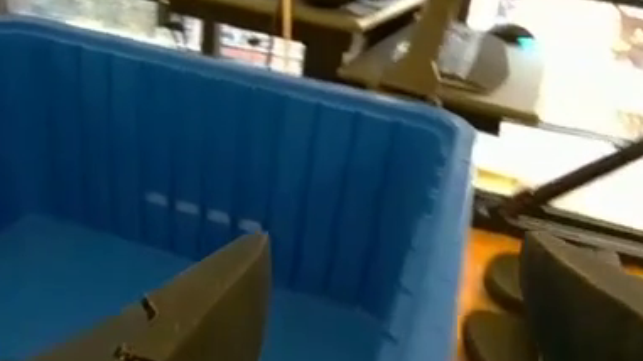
**Question:** Work out how far the spot at (292, 149) is from the camera's viewpoint. Answer in centimetres. Return JSON.
**Answer:** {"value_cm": 38.6}

**Question:** Which is nearest the camera out of the spot at (476, 105) and the spot at (240, 181)? Return JSON.
**Answer:** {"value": "spot at (240, 181)"}

**Question:** what depth is the spot at (378, 139) at
Answer in centimetres. Return JSON.
**Answer:** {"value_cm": 36.3}

**Question:** How far is the spot at (356, 210) from where the picture was taken in centimetres? Return JSON.
**Answer:** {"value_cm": 39.0}

**Question:** What distance is there between the spot at (378, 139) and the spot at (356, 210) in centimetres? Return JSON.
**Answer:** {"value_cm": 5.7}

**Question:** Which object lies further away from the lens, the spot at (230, 252) or the spot at (493, 280)? Return JSON.
**Answer:** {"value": "spot at (493, 280)"}

